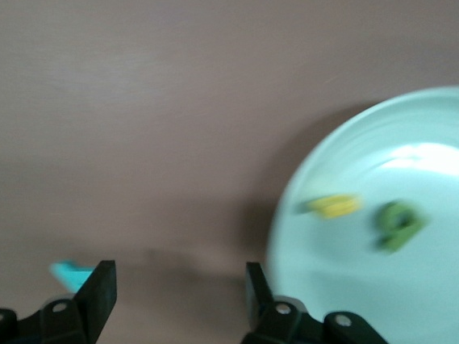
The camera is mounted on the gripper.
**Question:** left or right of the jaws: the round pale mint-green plate at x=395, y=153
a. right
b. left
**Answer:** a. right

**Question:** What's the tool-frame vertical offset between the gripper's line and the round pale mint-green plate at x=395, y=153?
a. 0.061 m down
b. 0.061 m up
**Answer:** b. 0.061 m up

**Question:** how much further forward from the gripper tips to the round pale mint-green plate at x=395, y=153
a. 0.043 m
b. 0.088 m
**Answer:** a. 0.043 m

